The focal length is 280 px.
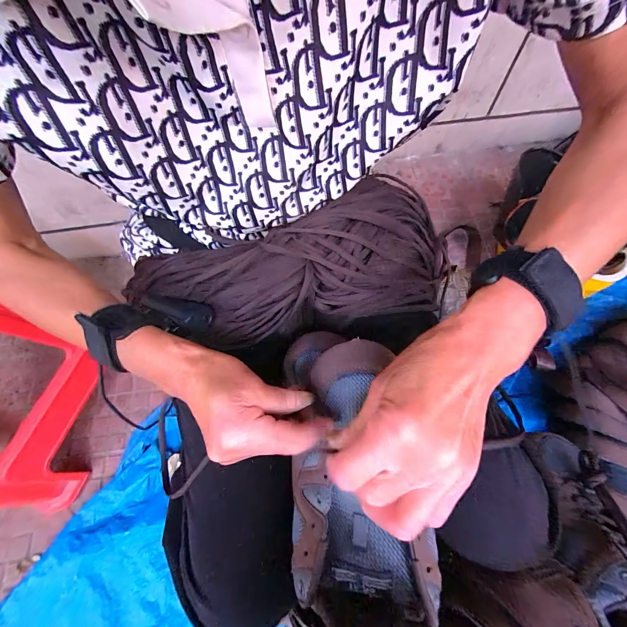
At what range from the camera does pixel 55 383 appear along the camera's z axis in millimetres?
479

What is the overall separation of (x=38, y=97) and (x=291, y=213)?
166mm

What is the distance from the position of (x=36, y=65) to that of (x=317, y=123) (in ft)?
0.489

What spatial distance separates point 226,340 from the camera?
28.0 cm

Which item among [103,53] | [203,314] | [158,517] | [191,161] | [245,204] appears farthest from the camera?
[158,517]

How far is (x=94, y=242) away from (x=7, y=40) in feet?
2.217

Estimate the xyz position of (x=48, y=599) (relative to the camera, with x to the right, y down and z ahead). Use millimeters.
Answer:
(-436, 471, 455)

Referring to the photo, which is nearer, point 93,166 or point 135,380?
point 93,166

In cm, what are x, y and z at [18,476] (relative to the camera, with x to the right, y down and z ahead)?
(-48.4, 26.7, 45.3)

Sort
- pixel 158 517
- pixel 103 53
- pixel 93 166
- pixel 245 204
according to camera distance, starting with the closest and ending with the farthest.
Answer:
pixel 103 53 < pixel 93 166 < pixel 245 204 < pixel 158 517

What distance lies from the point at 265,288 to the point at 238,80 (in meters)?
0.161

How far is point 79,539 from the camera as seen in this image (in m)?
0.487

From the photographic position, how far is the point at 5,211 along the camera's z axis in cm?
21.4

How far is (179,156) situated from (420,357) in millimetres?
213

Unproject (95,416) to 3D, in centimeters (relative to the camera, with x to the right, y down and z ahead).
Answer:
(-49.2, 23.2, 62.5)

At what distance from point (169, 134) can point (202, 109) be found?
0.093ft

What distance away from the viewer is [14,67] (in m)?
0.139

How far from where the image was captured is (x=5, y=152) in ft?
0.606

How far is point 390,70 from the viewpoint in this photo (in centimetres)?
18.0

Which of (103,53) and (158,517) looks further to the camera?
(158,517)

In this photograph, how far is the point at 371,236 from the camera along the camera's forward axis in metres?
0.270

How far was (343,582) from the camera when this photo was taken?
202mm

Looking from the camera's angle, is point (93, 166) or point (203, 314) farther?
point (203, 314)
